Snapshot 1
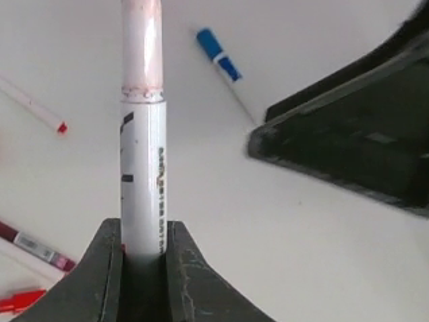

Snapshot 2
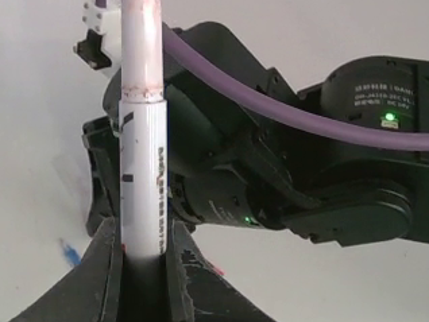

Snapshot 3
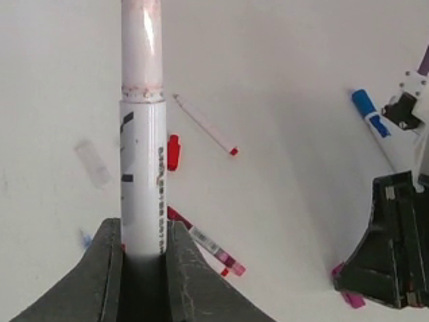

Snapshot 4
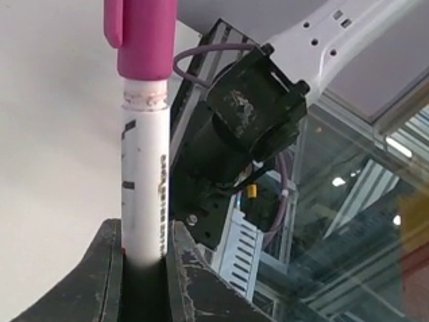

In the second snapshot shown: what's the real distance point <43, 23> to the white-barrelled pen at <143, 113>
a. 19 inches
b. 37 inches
a
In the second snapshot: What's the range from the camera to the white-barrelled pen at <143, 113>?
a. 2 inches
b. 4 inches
b
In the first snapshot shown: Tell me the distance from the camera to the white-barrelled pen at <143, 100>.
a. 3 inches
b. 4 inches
b
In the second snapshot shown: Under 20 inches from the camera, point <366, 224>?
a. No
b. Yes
b
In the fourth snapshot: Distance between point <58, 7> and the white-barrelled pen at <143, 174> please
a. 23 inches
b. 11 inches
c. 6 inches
a
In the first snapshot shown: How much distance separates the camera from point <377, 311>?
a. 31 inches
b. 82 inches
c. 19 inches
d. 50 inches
c
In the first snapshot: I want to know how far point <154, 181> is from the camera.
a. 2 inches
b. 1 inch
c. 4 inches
c
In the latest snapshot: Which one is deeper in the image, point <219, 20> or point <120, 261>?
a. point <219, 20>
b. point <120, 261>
a
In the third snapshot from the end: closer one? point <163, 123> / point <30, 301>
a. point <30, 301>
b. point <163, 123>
b
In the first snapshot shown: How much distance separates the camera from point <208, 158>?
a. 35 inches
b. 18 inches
b
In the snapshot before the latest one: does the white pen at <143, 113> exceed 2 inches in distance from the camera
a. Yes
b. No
a
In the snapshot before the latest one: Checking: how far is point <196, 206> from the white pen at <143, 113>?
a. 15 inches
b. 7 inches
a
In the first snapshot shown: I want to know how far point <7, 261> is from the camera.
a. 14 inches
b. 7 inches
a
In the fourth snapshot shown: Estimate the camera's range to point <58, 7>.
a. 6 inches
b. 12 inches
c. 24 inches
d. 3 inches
c
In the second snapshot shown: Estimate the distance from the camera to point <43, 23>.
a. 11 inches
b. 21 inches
b
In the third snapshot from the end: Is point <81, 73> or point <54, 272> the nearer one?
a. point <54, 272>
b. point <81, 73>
a
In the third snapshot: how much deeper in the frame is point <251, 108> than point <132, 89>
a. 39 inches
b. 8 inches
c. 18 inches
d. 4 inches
c
